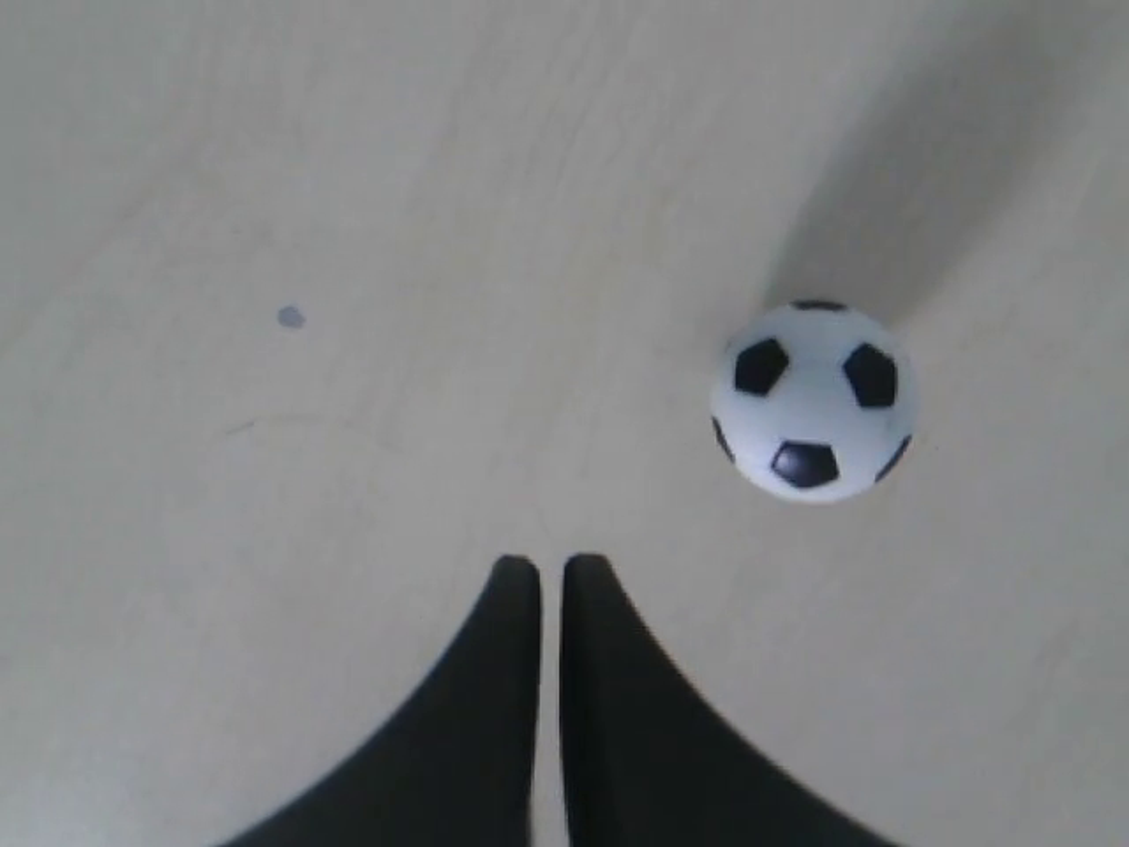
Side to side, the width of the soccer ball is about 3.3 centimetres.
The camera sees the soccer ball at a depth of 14.2 centimetres.
